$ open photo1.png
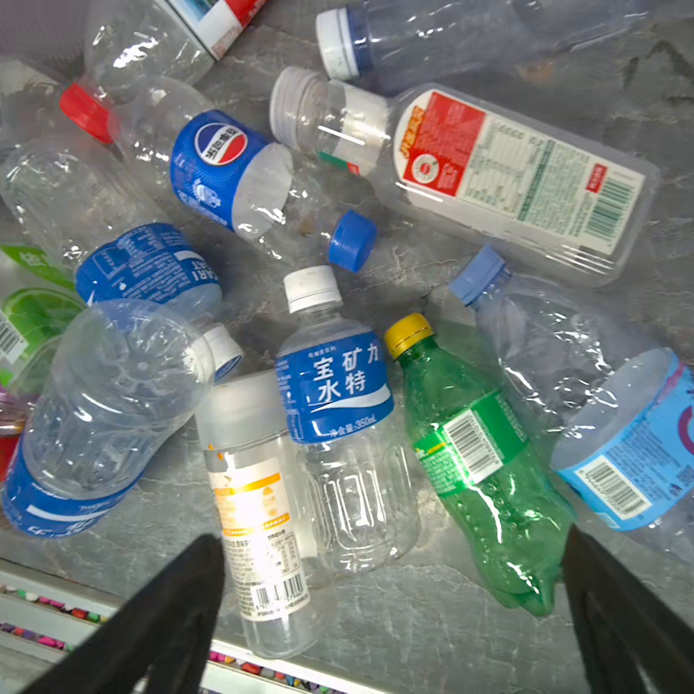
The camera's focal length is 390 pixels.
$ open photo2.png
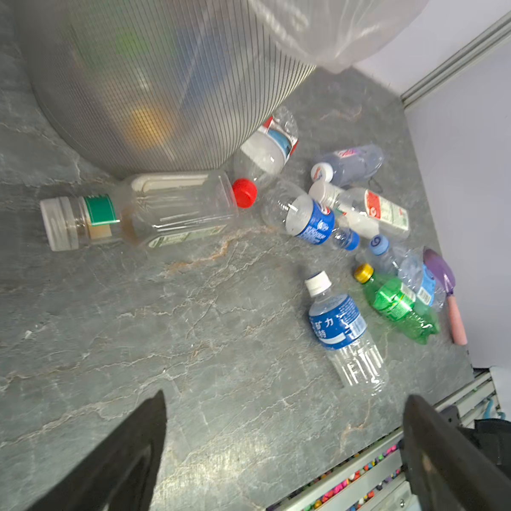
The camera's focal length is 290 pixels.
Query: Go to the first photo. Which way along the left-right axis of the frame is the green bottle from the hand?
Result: right
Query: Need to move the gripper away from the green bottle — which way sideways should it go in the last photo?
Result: left
